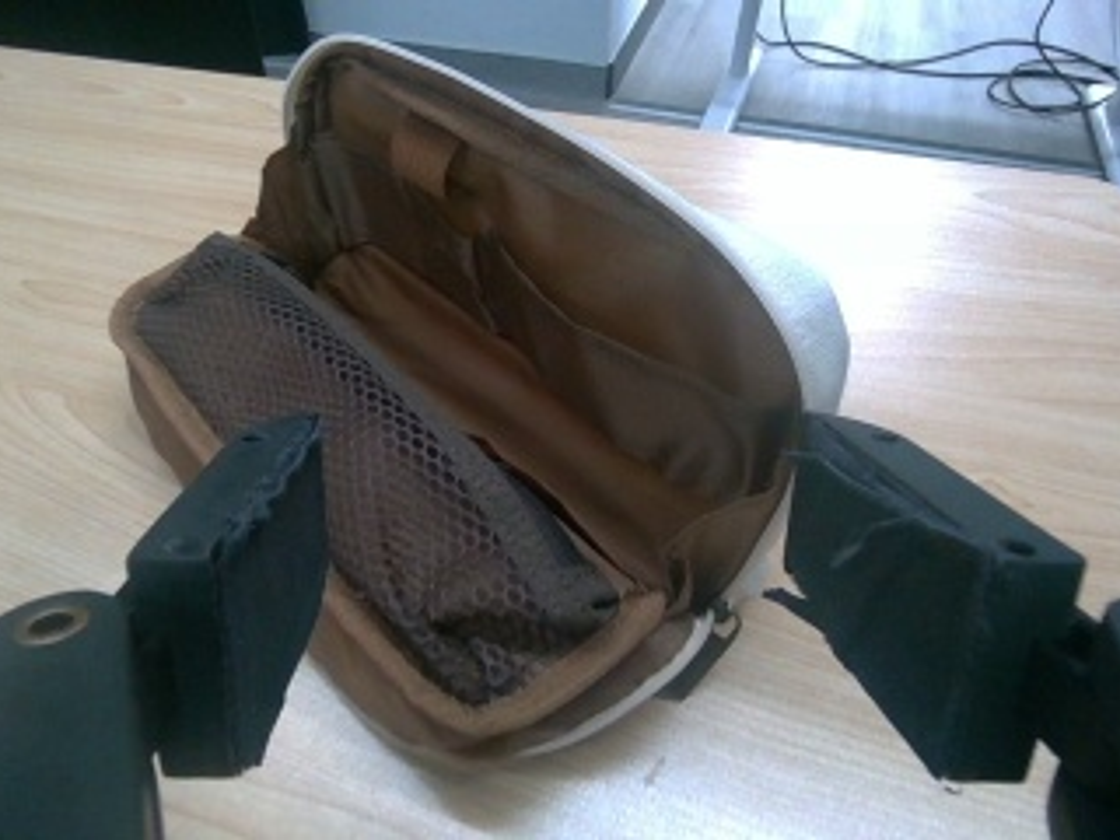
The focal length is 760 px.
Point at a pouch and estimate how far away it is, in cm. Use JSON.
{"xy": [558, 351], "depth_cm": 24.0}
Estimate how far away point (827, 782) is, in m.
0.192
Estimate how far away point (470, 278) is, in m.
0.254
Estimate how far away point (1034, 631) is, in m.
0.067
